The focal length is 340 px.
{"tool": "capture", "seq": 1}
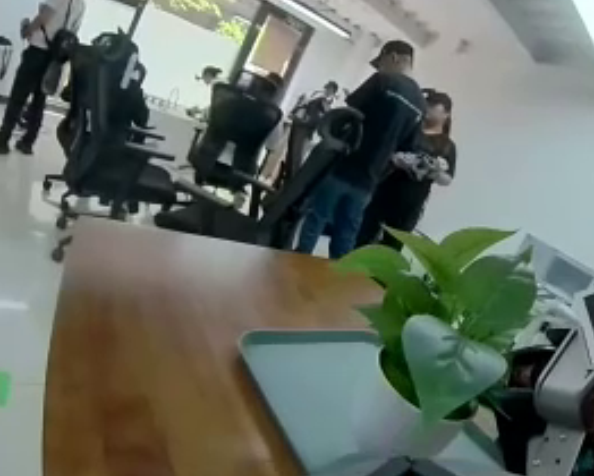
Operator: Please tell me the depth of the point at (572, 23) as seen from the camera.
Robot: Around 2.28 m.
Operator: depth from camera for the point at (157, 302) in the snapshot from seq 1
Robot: Around 0.44 m.
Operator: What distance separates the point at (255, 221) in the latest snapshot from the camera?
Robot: Around 1.56 m.
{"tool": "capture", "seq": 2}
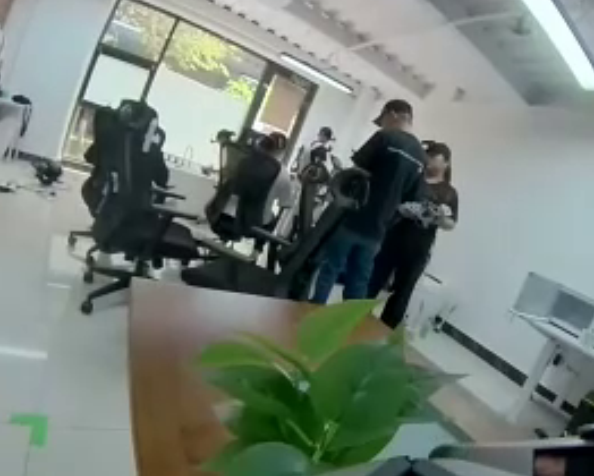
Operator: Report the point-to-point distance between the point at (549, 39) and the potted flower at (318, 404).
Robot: Around 3.57 m.
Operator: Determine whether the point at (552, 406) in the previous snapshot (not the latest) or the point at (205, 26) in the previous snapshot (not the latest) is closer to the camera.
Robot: The point at (552, 406) in the previous snapshot (not the latest).
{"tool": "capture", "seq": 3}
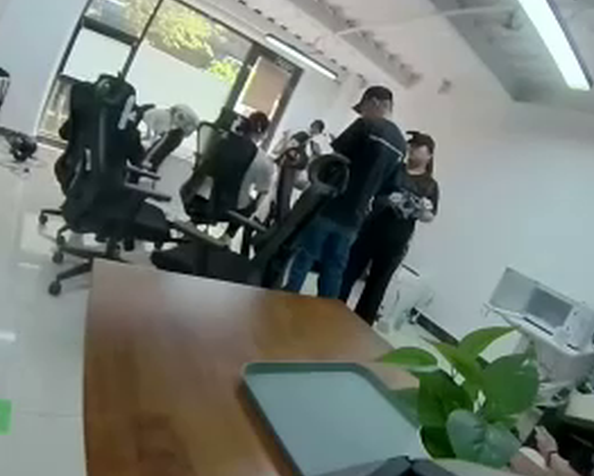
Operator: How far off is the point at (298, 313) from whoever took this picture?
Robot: Around 0.76 m.
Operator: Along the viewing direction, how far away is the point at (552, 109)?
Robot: Around 3.01 m.
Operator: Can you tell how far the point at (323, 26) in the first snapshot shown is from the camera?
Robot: Around 5.27 m.
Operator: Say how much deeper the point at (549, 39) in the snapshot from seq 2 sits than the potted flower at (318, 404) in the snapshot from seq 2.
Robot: Around 2.12 m.
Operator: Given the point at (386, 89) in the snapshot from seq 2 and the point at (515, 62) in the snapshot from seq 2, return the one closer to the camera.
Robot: The point at (515, 62) in the snapshot from seq 2.
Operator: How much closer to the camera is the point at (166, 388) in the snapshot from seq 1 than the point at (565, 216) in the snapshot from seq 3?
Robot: 2.30 m.
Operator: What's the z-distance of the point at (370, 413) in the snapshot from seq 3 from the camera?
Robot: Around 0.47 m.
